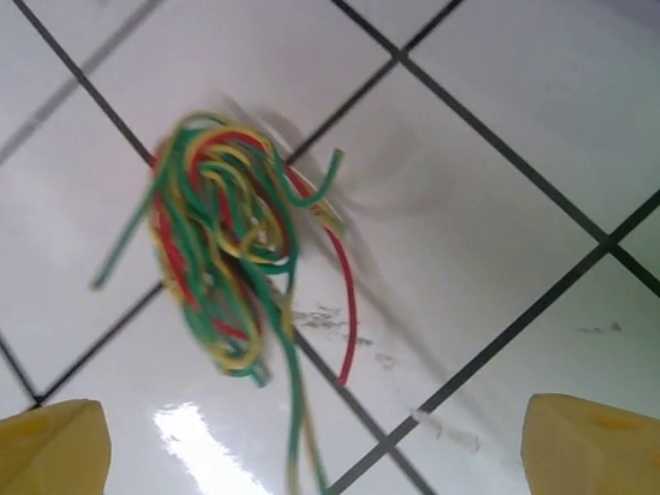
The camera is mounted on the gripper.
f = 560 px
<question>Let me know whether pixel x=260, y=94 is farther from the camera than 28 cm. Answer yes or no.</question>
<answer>No.</answer>
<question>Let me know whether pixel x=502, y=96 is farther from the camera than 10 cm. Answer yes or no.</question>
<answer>Yes.</answer>
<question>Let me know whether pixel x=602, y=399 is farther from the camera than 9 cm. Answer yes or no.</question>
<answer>Yes.</answer>
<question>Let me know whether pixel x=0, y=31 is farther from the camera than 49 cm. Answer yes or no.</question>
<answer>No.</answer>
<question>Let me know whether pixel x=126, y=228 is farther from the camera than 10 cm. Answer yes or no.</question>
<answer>Yes.</answer>
